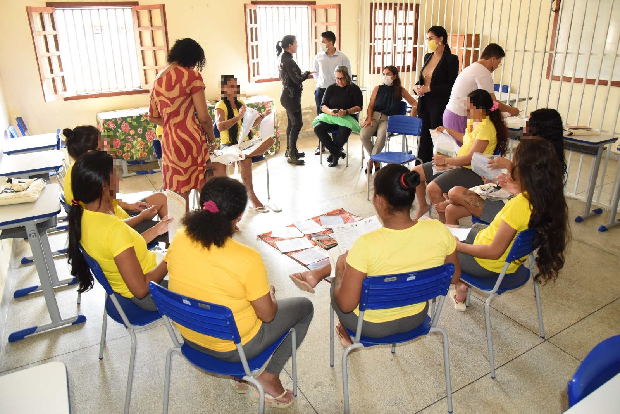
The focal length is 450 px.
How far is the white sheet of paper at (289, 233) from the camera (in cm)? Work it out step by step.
Opposite edges: (270, 235), (303, 234)
True span ≈ 28.5 cm
Apparent span = √((303 - 270)² + (235 - 234)²) = 33 px
Distance = focal length · true span / apparent span = 450 · 28.5 / 33 = 388.6 cm
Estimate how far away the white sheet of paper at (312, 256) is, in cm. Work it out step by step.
Opposite edges: (291, 256), (328, 255)
True span ≈ 28.5 cm
Apparent span = √((328 - 291)² + (256 - 255)²) = 37 px
Distance = focal length · true span / apparent span = 450 · 28.5 / 37 = 346.6 cm
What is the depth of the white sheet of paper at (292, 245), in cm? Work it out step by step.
Opposite edges: (277, 247), (310, 241)
True span ≈ 27.5 cm
Apparent span = √((310 - 277)² + (247 - 241)²) = 34 px
Distance = focal length · true span / apparent span = 450 · 27.5 / 34 = 364.0 cm
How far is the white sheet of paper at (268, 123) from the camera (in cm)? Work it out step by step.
Opposite edges: (271, 109), (271, 136)
True span ≈ 25.0 cm
Apparent span = 136 - 109 = 27 px
Distance = focal length · true span / apparent span = 450 · 25.0 / 27 = 416.7 cm
